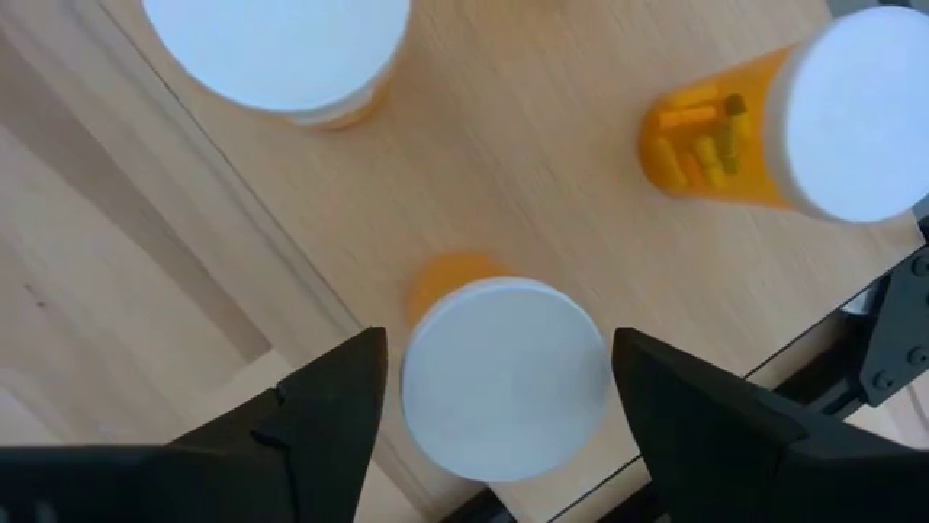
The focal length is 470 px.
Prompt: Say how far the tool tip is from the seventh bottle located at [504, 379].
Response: 1.2 centimetres

